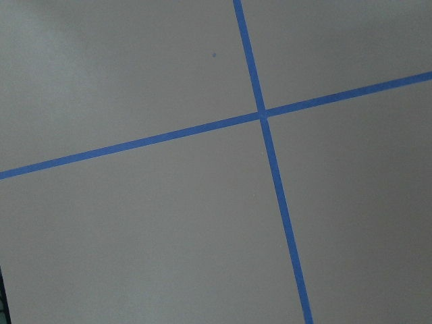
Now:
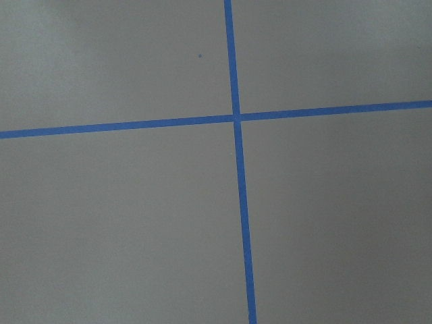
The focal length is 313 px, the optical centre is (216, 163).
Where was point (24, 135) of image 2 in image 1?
[53, 165]
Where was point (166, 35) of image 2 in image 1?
[176, 39]
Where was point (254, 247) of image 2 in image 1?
[299, 245]
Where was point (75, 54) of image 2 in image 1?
[89, 75]
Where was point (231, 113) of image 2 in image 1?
[256, 110]
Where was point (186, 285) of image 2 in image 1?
[236, 292]
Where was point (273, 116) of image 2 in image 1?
[300, 107]
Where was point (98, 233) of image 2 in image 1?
[141, 251]
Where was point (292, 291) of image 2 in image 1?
[345, 285]
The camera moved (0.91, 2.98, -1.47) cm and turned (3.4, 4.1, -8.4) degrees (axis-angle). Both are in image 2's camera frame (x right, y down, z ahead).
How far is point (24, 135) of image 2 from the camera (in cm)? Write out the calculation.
Same point in image 1: (53, 165)
Lens distortion: small
Corrected for the turn = (53, 165) rotated by (-3.4, -4.1, 8.4) degrees = (24, 157)
Shift in y = 157 − 135 = 22 px
Pixels from centre = 157 − 163 = -6 px
Depth = (focal length × move down − pixels from centre × move ahead) ÷ shift = (313 × 2.98 − (-6) × (-1.47)) ÷ 22 = (932.74 − 8.82) ÷ 22 = 923.92 ÷ 22 = 42.0 cm
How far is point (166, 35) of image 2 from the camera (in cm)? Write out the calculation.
Same point in image 1: (176, 39)
Lens distortion: small
Corrected for the turn = (176, 39) rotated by (-3.4, -4.1, 8.4) degrees = (171, 53)
Shift in y = 53 − 35 = 18 px
Pixels from centre = 53 − 163 = -110 px
Depth = (focal length × move down − pixels from centre × move ahead) ÷ shift = (313 × 2.98 − (-110) × (-1.47)) ÷ 18 = (932.74 − 161.7) ÷ 18 = 771.04 ÷ 18 = 42.8 cm
